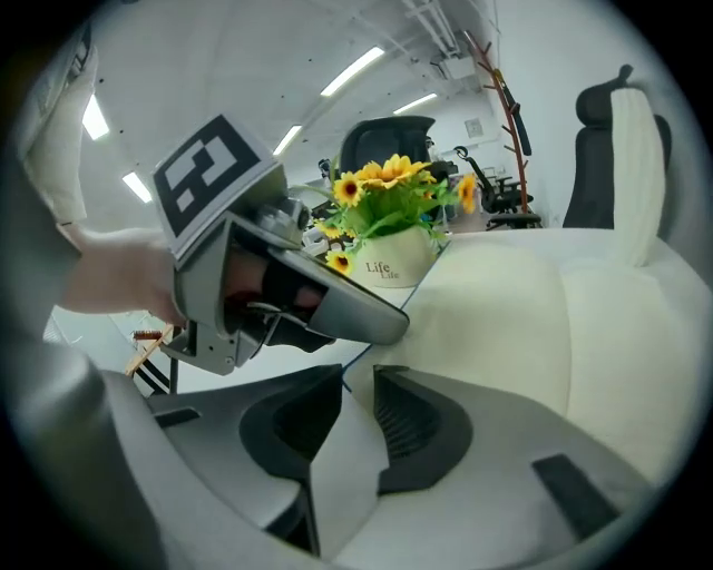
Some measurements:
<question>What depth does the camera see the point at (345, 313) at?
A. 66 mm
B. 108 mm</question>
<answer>B. 108 mm</answer>
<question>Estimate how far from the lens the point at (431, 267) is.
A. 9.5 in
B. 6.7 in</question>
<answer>A. 9.5 in</answer>
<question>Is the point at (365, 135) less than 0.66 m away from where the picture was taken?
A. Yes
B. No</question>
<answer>A. Yes</answer>
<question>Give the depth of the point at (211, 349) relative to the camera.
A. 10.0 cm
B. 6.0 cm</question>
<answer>A. 10.0 cm</answer>
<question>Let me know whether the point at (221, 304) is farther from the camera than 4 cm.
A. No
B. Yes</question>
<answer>B. Yes</answer>
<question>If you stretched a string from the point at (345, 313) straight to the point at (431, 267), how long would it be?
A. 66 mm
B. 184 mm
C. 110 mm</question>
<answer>B. 184 mm</answer>
